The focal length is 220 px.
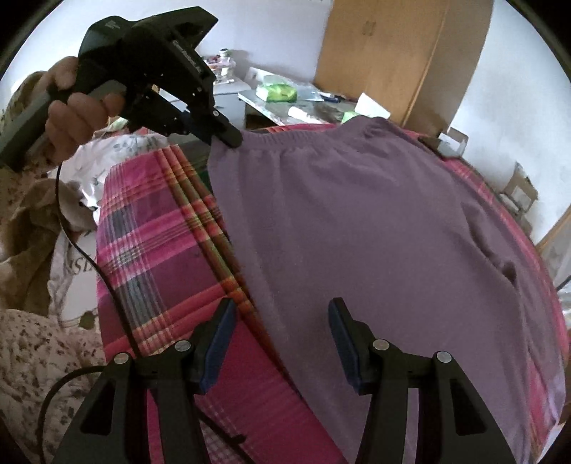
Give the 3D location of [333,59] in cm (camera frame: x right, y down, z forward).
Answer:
(31.8, -120.9, 102.2)

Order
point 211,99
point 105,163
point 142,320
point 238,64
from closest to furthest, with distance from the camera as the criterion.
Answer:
point 142,320, point 211,99, point 105,163, point 238,64

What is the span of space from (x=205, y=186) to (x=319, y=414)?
7.59 inches

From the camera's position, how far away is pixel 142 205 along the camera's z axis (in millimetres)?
160

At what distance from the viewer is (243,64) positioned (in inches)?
39.81

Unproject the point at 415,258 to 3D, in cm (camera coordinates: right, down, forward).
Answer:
(10.8, 1.0, 15.8)

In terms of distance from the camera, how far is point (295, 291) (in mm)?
130

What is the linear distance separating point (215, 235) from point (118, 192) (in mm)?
122

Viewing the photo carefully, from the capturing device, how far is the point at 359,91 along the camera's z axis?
98.2 centimetres

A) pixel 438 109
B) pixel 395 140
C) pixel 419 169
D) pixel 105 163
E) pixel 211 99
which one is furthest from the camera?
pixel 438 109

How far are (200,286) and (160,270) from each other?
0.032 m

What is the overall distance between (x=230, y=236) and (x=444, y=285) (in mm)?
174

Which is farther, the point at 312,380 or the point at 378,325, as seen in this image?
the point at 378,325

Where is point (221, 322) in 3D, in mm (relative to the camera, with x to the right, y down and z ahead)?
(-28, 34, 92)

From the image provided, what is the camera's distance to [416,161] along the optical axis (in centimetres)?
24.9

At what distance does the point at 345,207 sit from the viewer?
17.4 cm

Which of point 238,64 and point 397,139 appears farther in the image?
point 238,64

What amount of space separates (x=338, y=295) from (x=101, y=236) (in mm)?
190

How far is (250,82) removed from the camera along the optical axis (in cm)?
100.9

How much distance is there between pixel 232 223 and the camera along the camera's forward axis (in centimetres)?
14.7

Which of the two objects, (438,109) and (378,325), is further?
(438,109)

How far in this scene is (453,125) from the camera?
3.199ft
